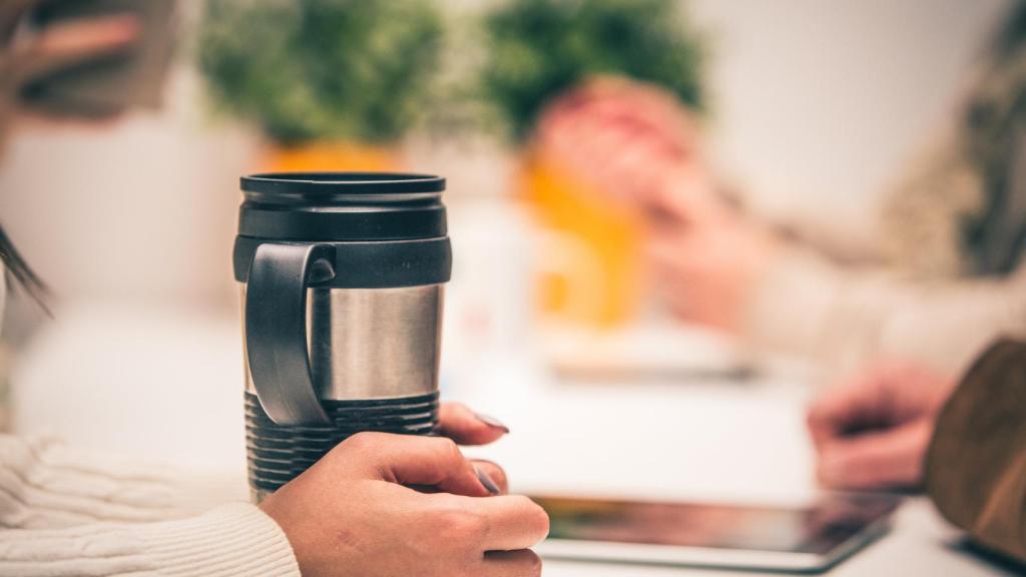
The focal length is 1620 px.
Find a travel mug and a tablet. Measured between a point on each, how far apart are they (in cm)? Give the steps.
Travel mug: pixel (338, 312), depth ≈ 67.2 cm
Tablet: pixel (714, 531), depth ≈ 86.8 cm
Difference across the image ≈ 21.7 cm
Depth difference = 86.8 - 67.2 = 19.6 cm
Straight-line distance = √(difference across the image² + depth difference²) = √(21.7² + 19.6²) = 29.2 cm
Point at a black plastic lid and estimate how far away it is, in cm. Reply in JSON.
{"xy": [342, 205], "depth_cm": 67.4}
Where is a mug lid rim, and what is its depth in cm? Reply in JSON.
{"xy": [341, 181], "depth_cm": 69.8}
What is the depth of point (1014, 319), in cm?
121.8
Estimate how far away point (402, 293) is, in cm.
68.4
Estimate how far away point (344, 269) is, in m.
0.670
